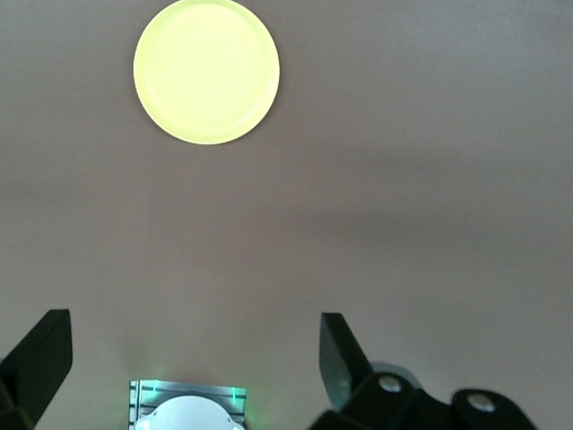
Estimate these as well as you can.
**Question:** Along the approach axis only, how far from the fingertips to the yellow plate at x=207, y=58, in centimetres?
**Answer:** 40.3 centimetres

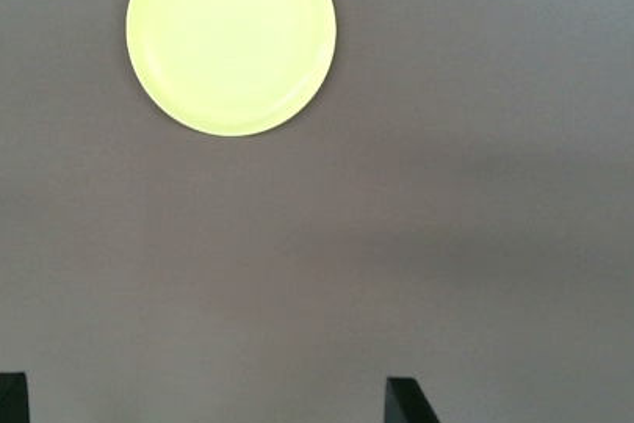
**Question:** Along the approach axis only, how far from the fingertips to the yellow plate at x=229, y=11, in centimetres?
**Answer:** 40.0 centimetres

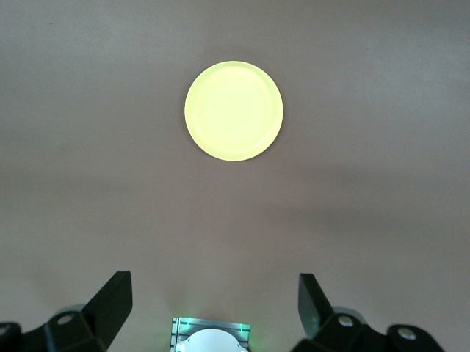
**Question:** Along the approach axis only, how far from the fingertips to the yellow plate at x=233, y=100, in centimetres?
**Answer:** 39.9 centimetres

